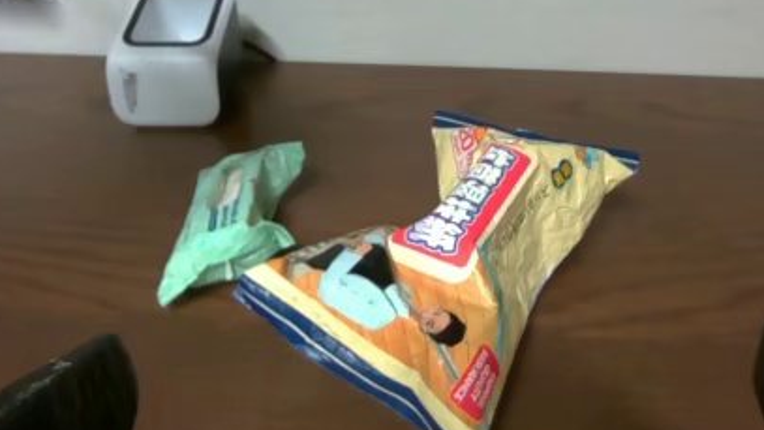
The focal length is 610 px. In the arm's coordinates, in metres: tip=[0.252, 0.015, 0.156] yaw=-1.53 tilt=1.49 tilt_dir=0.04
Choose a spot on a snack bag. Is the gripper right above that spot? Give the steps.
Snack bag: at (440, 293)
Spot straight below the gripper: below the picture
Error right in the picture ≈ 0.004 m
Error up in the picture ≈ 0.142 m
Picture right, in the arm's axes = (cos(yaw), sin(yaw)) = (cos(-1.53), sin(-1.53)) = (0.041, -0.999)
Picture up, in the arm's axes = (-sin(yaw), cos(yaw)) = (0.999, 0.041)
Move = error right × picture right + error up × picture up = 0.004 × (0.041, -0.999) + 0.142 × (0.999, 0.041) = (0.142, 0.002) m
Target = tip + move = (0.252, 0.015) + (0.142, 0.002) = (0.394, 0.017) m
Distance to move = √(0.142² + 0.002²) = 0.142 m
Lined up (within 0.02 m)? 0.142 ≥ 0.02, so no
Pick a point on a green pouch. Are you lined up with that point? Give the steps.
Green pouch: at (231, 237)
Spot straight below the gripper: below the picture
Error right in the picture ≈ -0.110 m
Error up in the picture ≈ 0.203 m
Picture right, in the arm's axes = (cos(yaw), sin(yaw)) = (cos(-1.53), sin(-1.53)) = (0.041, -0.999)
Picture up, in the arm's axes = (-sin(yaw), cos(yaw)) = (0.999, 0.041)
Move = error right × picture right + error up × picture up = -0.110 × (0.041, -0.999) + 0.203 × (0.999, 0.041) = (0.198, 0.118) m
Target = tip + move = (0.252, 0.015) + (0.198, 0.118) = (0.450, 0.133) m
Distance to move = √(0.198² + 0.118²) = 0.230 m
Lined up (within 0.02 m)? 0.230 ≥ 0.02, so no
